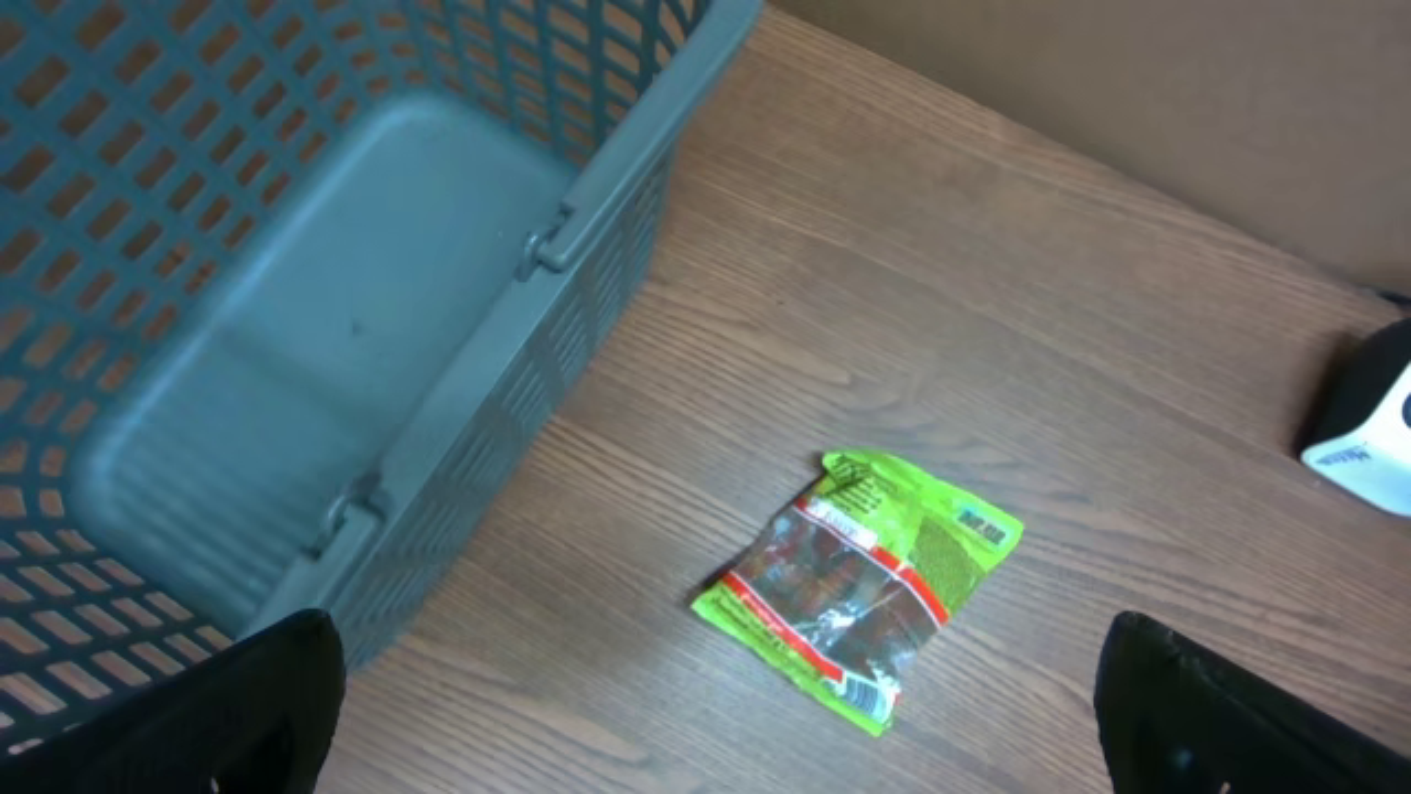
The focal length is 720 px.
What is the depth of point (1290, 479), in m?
0.511
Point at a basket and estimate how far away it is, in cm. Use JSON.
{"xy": [336, 186], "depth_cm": 50.8}
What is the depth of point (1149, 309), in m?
0.536
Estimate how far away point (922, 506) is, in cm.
46.0
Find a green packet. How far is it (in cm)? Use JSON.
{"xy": [869, 561], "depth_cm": 44.3}
